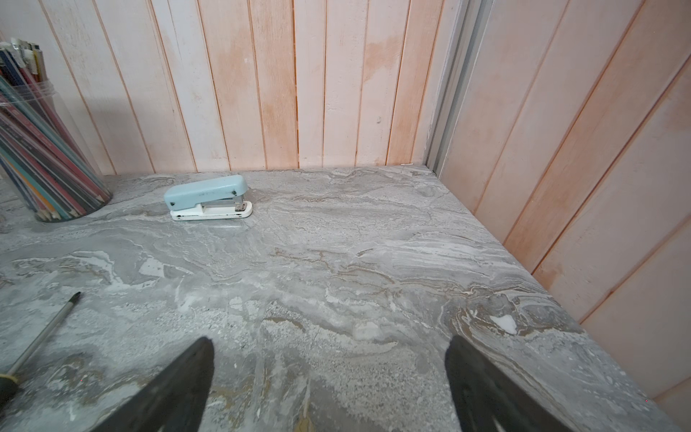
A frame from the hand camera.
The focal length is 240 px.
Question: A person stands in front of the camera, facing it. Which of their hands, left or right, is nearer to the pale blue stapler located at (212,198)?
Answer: right

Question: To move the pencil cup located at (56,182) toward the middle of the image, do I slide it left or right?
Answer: right

